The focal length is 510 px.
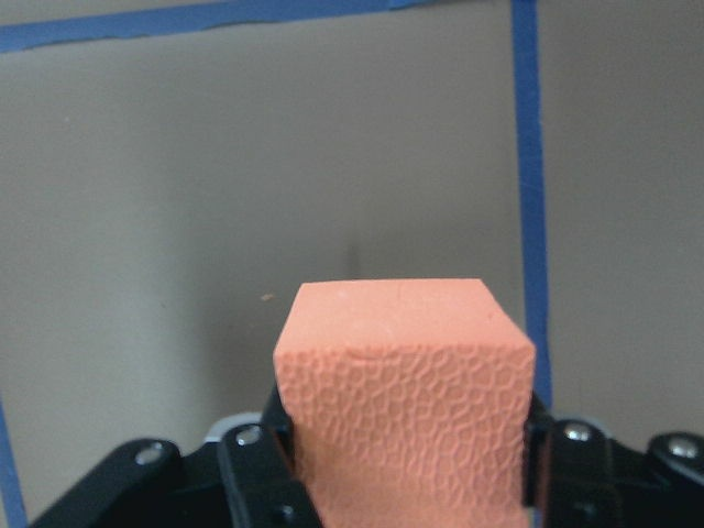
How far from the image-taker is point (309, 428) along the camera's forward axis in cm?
12.1

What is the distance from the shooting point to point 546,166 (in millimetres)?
204

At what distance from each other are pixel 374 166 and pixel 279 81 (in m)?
0.051

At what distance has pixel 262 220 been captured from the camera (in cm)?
20.9

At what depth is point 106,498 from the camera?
92mm

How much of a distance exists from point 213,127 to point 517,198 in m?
0.126

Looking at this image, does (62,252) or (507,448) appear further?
(62,252)

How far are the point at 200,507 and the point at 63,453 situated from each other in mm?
147

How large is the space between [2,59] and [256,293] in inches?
5.52

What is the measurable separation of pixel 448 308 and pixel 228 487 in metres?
0.071

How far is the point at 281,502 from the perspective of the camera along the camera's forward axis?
0.283 ft

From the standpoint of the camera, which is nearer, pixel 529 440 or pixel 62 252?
pixel 529 440

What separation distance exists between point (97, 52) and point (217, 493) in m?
0.183

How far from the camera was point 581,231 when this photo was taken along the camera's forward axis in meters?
0.206

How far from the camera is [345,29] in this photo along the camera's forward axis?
20.3 cm

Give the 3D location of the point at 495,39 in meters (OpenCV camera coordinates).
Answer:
(0.056, -0.090, 0.202)

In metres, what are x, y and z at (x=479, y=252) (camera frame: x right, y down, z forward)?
(0.051, -0.006, 0.208)

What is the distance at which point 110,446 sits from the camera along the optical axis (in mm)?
214

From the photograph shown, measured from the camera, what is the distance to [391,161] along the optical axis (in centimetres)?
20.6

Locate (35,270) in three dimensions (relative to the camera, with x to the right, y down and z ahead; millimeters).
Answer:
(-131, 2, 209)

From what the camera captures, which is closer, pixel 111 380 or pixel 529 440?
pixel 529 440
